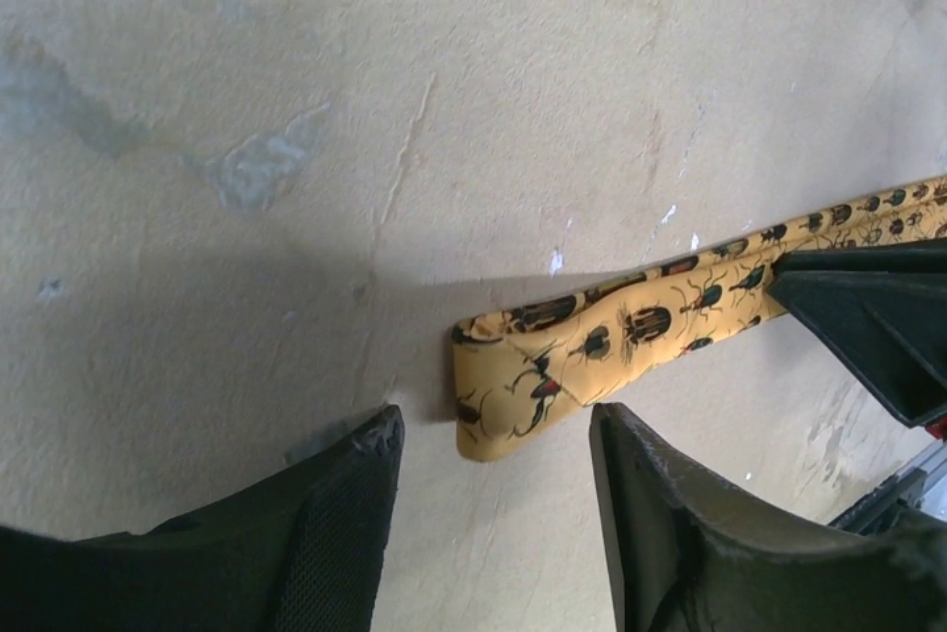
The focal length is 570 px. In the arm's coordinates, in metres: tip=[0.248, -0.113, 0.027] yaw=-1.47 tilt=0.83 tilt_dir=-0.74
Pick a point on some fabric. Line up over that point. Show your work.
Fabric: at (546, 354)
Spot straight below the gripper: (485, 404)
Error right in the picture ≈ 0.020 m
Error up in the picture ≈ 0.010 m
Picture right, in the arm's axes = (cos(yaw), sin(yaw)) = (cos(-1.47), sin(-1.47)) = (0.101, -0.995)
Picture up, in the arm's axes = (-sin(yaw), cos(yaw)) = (0.995, 0.101)
Move = error right × picture right + error up × picture up = 0.020 × (0.101, -0.995) + 0.010 × (0.995, 0.101) = (0.012, -0.019) m
Target = tip + move = (0.248, -0.113) + (0.012, -0.019) = (0.260, -0.132) m
Length of the move = √(0.012² + (-0.019)²) = 0.022 m
Lined up to begin with (within 0.02 m)? 0.022 ≥ 0.02, so no
